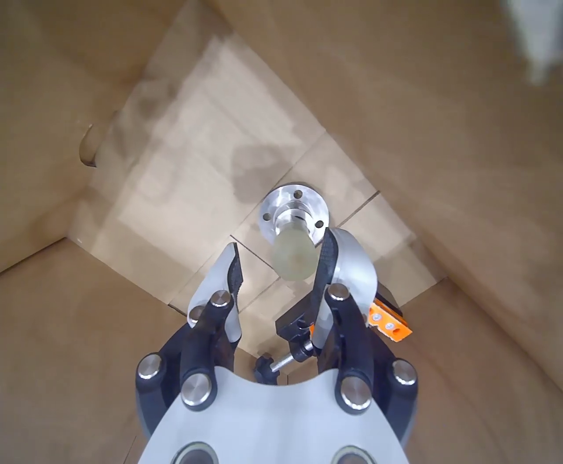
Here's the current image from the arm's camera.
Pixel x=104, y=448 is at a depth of 13.5 centimetres.
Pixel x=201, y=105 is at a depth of 14.2 centimetres.
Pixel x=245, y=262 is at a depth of 20.1 centimetres.
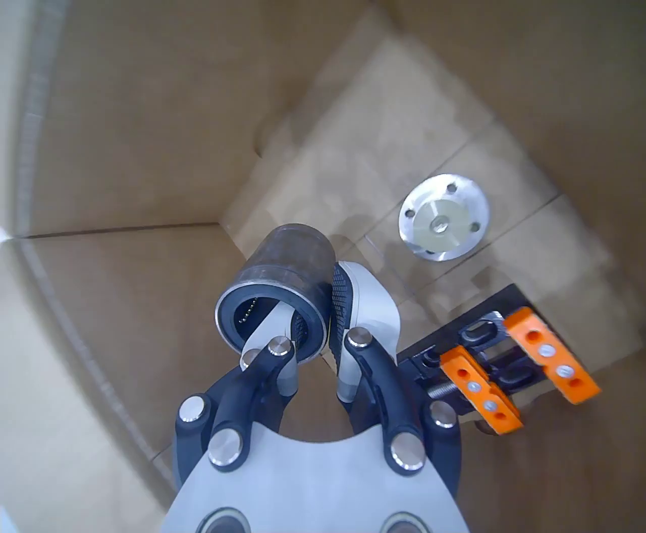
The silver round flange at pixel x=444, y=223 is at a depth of 16.8 centimetres.
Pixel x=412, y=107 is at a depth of 16.0 centimetres.
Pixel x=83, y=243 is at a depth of 15.4 centimetres.
